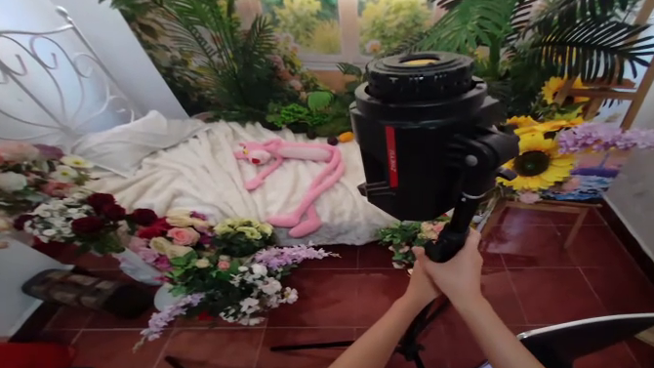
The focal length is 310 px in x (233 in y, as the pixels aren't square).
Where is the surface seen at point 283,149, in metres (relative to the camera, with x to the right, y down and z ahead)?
(-0.258, -0.275, 2.249)

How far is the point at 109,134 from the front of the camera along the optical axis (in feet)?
8.177

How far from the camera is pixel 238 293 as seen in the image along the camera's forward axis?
1.374 metres

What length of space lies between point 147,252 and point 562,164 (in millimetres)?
1809

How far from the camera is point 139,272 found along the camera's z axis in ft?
7.237

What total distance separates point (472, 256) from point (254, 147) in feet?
6.403

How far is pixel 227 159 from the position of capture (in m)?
2.300

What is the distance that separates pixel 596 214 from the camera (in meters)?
2.331

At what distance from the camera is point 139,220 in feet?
4.184

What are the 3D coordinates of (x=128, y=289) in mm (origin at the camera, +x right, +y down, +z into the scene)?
(-1124, 810, 1885)

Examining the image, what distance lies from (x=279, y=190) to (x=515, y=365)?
1.713 metres

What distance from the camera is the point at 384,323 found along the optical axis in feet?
1.213

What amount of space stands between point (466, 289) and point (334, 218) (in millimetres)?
1363

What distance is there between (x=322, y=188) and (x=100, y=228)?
91.5 cm

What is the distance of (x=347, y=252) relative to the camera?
1.970 m

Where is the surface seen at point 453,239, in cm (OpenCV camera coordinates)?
(16.0, 8.9, 36.8)

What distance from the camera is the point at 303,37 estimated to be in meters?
2.683
